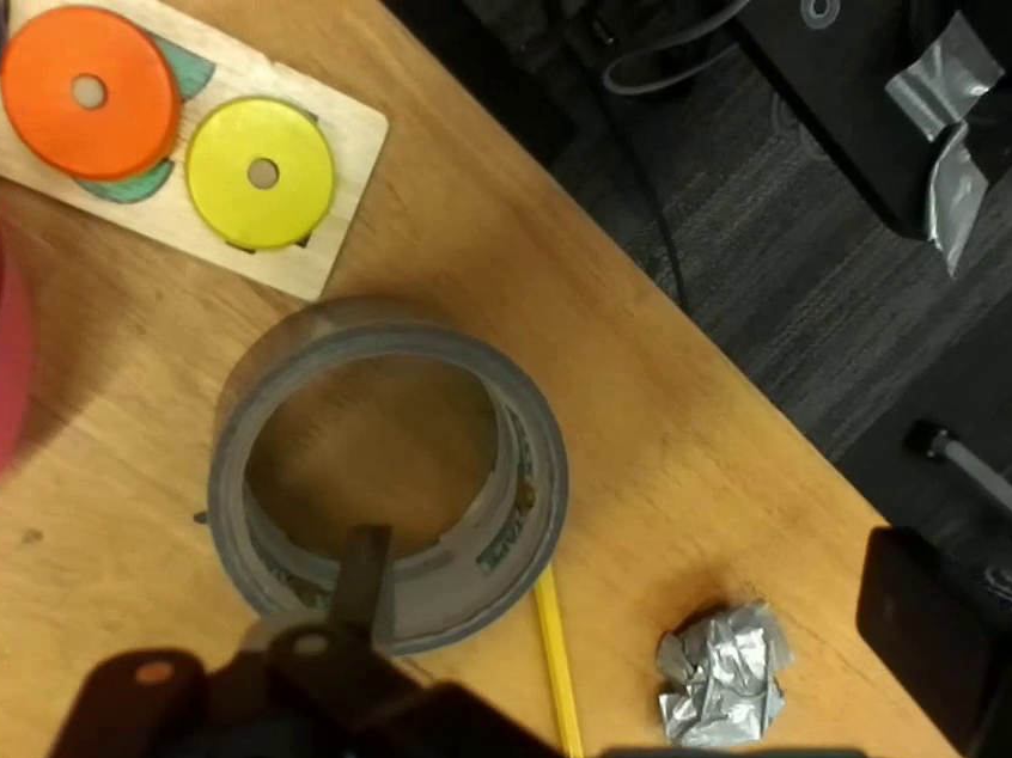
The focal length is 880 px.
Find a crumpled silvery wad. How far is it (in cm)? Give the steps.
Position in the image: (723, 676)
Edge pixels: (665, 683), (784, 668)
Size in pixels = √((784 - 665)² + (683 - 668)²) = 120 px
Real size ≈ 4.0 cm
Distance = focal length × real size / size in pixels = 880 × 4.0 / 120 = 29.3 cm
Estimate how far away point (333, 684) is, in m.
0.106
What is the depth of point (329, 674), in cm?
10.8
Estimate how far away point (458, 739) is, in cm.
8.9
